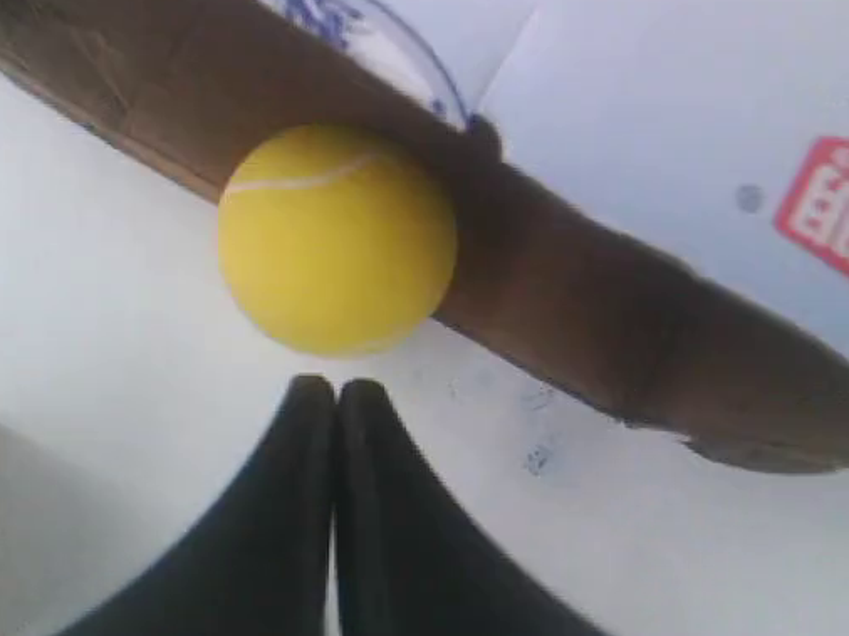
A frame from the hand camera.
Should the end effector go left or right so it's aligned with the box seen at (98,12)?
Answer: Left.
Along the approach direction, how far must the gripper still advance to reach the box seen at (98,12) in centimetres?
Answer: 13.5 cm.
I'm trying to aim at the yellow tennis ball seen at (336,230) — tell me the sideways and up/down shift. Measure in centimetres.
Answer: 0.1 cm to the right; 0.7 cm up.
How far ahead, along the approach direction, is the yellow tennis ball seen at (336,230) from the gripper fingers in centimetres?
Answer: 6.7 cm.
